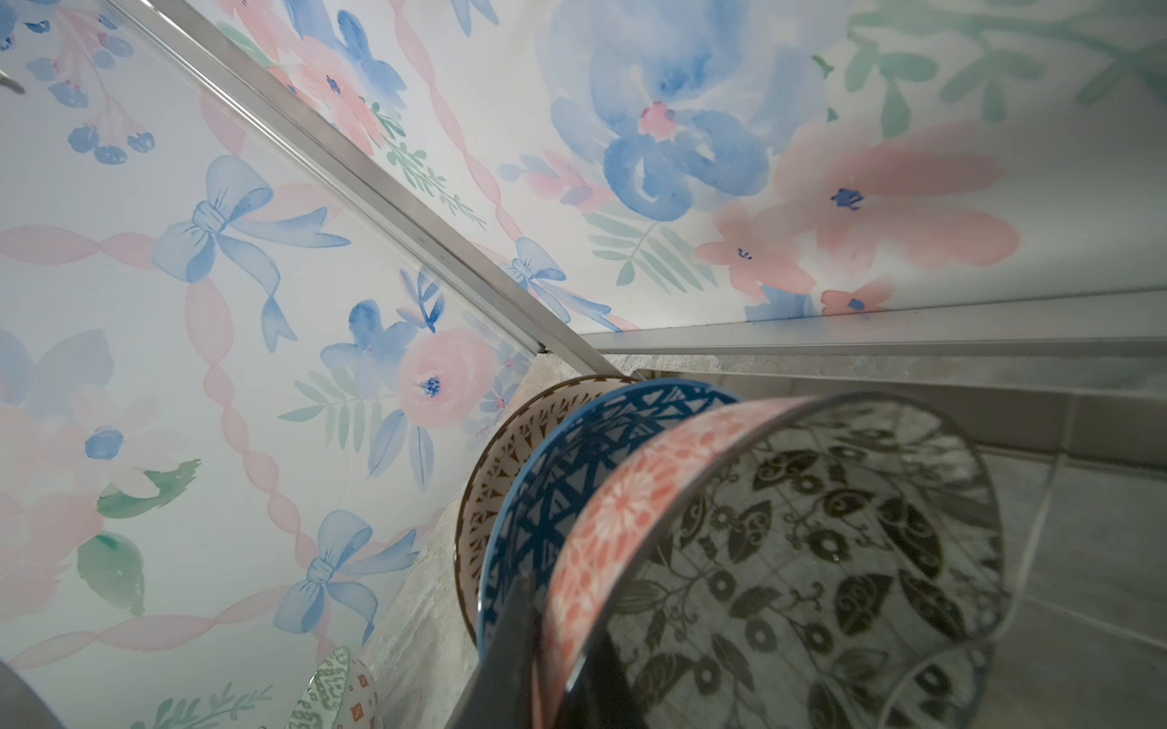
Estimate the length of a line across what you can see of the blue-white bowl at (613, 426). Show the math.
Physical span ≈ 7.9 cm
Edges: (479, 590), (679, 379)
Span in pixels = √((679 − 479)² + (590 − 379)²) = 291 px
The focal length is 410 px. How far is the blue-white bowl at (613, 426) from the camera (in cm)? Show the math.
Distance = focal length × physical span ÷ span in pixels = 410 × 7.9 ÷ 291 = 11.1 cm
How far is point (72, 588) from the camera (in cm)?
40.7
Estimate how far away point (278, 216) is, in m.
0.487
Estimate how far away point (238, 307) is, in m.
0.470
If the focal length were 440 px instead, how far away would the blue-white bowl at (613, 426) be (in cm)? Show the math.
Distance = focal length × physical span ÷ span in pixels = 440 × 7.9 ÷ 291 = 11.9 cm
